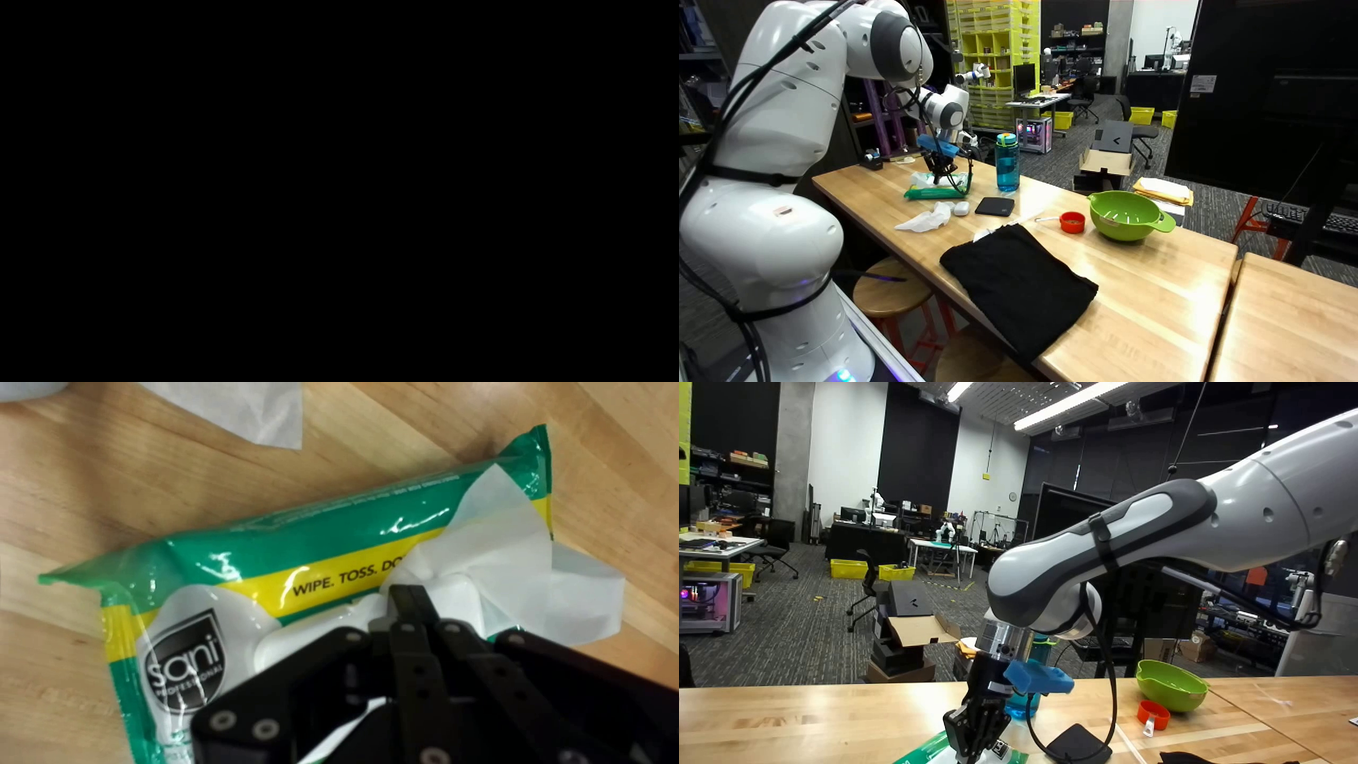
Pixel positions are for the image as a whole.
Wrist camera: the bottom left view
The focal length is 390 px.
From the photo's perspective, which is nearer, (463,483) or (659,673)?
(463,483)

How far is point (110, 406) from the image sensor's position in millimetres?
159

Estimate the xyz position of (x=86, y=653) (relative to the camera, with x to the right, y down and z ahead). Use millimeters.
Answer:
(-115, 36, 176)

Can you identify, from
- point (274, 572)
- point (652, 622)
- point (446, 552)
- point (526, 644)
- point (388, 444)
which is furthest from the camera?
point (652, 622)

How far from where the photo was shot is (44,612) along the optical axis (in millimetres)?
167

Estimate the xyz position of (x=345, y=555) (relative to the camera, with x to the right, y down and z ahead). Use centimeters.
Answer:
(0.2, -0.8, 16.3)

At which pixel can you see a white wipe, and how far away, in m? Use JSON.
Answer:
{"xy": [504, 547], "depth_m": 0.178}

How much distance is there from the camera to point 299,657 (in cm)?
10.9

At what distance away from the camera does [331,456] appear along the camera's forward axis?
0.636 feet

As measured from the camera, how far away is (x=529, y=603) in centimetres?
18.3

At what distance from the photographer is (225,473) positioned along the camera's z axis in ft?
0.589

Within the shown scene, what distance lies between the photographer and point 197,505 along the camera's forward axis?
179 millimetres

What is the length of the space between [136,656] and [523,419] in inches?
9.13

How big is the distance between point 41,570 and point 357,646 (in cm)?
14.1

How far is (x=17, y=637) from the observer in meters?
0.166

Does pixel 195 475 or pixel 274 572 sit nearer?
pixel 274 572

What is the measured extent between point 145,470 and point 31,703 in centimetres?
11.5

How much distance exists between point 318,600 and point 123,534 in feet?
0.299
